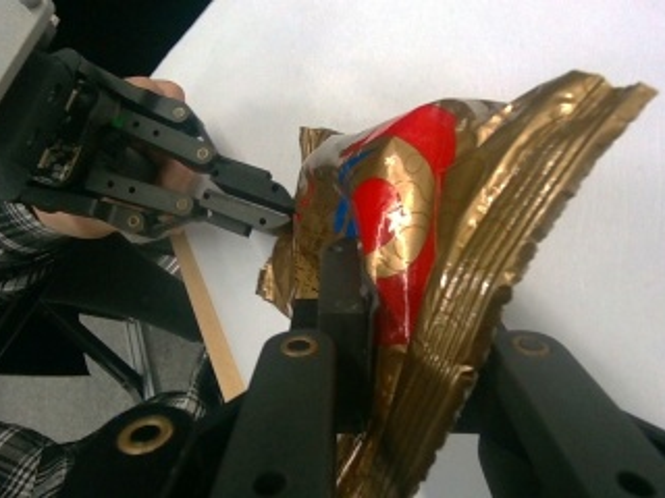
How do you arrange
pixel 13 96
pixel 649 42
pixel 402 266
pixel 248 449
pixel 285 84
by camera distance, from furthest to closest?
pixel 285 84 > pixel 13 96 > pixel 649 42 > pixel 402 266 > pixel 248 449

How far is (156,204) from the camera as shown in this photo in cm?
19.6

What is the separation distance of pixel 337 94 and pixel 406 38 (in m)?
0.05

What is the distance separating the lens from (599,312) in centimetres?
14.5

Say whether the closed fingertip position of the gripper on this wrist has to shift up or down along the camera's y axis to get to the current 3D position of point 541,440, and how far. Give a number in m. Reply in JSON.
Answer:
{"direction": "down", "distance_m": 0.017}

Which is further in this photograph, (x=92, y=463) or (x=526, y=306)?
(x=526, y=306)

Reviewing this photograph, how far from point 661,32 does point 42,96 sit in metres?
0.24

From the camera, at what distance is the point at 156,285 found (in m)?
0.46

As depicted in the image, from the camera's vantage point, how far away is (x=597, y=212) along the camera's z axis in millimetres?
154

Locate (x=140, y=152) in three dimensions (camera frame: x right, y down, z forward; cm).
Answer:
(-9.1, -4.6, 21.8)

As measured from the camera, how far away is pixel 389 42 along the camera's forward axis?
0.777 feet

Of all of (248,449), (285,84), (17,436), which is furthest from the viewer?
(17,436)

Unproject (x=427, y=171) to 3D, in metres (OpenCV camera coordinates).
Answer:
(0.016, -0.013, 0.075)

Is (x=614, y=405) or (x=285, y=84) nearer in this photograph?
(x=614, y=405)

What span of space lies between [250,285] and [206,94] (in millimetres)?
163

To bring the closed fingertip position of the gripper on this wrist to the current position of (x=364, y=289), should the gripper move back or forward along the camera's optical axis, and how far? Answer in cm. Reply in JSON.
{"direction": "back", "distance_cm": 2.9}

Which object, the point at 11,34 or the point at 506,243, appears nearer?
the point at 506,243

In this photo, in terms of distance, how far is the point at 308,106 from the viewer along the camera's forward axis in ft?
0.86

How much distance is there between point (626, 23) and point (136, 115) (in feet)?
0.67

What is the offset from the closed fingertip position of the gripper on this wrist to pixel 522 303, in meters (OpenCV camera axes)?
(0.056, 0.013, 0.048)

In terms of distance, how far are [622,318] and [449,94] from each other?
0.12 metres

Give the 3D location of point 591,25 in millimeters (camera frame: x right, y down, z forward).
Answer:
(102, -88, 173)

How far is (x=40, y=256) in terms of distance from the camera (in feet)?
1.09

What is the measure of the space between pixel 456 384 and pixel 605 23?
172 millimetres

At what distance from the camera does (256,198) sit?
19.9cm

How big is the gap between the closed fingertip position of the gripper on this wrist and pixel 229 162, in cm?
12.0

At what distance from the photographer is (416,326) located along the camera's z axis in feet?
0.24
